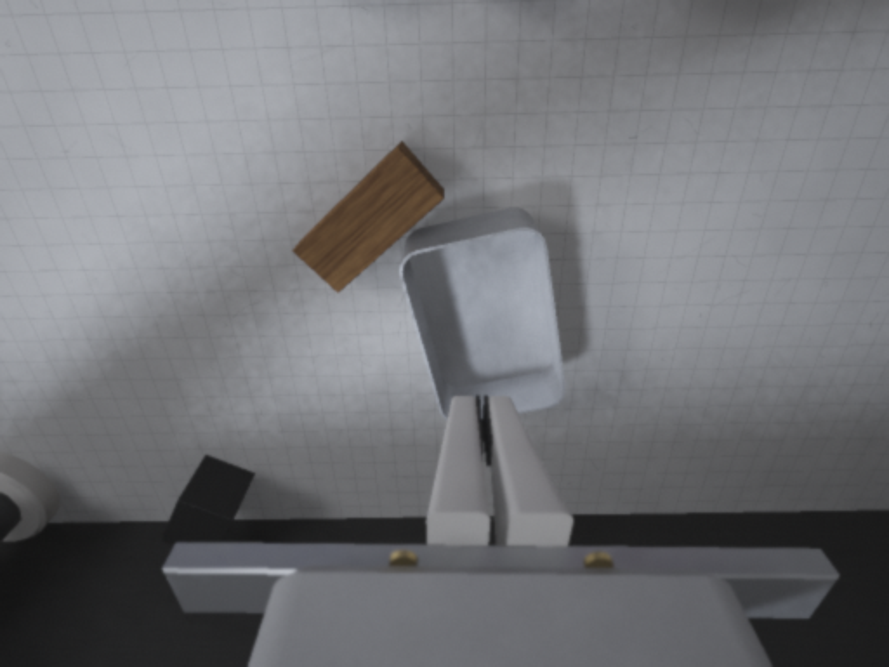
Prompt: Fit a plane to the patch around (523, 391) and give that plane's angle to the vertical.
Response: 0°.

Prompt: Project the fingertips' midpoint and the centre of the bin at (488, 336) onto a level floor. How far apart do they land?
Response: 6 cm.

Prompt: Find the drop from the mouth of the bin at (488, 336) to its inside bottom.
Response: 4 cm.

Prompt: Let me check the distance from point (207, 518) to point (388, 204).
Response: 27 cm.

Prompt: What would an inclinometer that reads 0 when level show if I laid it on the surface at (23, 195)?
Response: 0°.

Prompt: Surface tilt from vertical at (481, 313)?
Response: 90°.

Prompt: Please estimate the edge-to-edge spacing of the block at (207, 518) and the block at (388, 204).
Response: 20 cm.

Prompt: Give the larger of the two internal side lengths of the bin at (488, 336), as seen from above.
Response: 12 cm.

